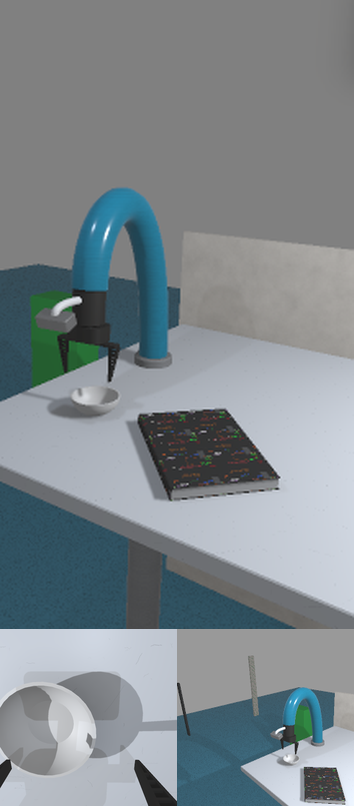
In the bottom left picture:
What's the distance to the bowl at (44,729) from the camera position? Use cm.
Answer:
About 18.4 centimeters.
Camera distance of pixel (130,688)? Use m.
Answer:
Somewhere near 0.175 meters.
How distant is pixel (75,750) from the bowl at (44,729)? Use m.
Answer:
Estimated: 0.040 meters.
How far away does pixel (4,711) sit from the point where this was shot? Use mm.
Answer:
I'd say 157 millimeters.
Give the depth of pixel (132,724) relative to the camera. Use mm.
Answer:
Maybe 187 millimeters.
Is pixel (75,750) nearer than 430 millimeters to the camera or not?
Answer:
Yes
